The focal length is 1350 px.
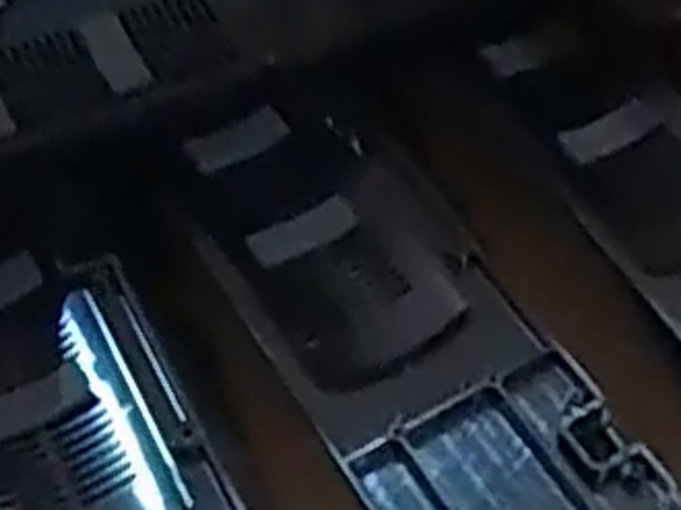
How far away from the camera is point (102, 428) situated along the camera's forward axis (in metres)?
0.596

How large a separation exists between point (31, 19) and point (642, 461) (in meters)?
0.355

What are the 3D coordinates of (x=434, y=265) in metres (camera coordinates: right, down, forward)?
(0.044, 0.005, 0.638)

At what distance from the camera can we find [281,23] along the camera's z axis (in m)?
0.700

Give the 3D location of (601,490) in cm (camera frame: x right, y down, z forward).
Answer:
(11.1, 10.0, 57.1)

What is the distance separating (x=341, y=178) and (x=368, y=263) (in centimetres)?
5.2

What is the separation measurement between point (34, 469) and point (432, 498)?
0.175m

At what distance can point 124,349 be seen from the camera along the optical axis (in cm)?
60.4

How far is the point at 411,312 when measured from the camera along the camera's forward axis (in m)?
0.624

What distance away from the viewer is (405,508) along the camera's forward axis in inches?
22.61

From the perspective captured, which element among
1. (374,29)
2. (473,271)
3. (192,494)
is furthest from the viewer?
(374,29)

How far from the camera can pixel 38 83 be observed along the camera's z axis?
25.24 inches

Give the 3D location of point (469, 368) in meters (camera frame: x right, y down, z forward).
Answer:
(0.058, 0.051, 0.606)

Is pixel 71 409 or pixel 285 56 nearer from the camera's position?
pixel 71 409

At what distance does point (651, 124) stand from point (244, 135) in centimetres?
20.7

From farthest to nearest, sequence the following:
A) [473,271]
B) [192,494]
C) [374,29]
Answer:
[374,29] > [473,271] > [192,494]

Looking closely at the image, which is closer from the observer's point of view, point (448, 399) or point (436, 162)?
point (448, 399)

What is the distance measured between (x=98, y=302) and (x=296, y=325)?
9.2cm

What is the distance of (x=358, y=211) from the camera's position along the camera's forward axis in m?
0.661

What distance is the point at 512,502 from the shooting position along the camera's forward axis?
0.572 m

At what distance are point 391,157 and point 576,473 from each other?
0.626 ft

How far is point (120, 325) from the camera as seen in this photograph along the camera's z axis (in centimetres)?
61.4

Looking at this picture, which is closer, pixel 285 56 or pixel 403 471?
pixel 403 471
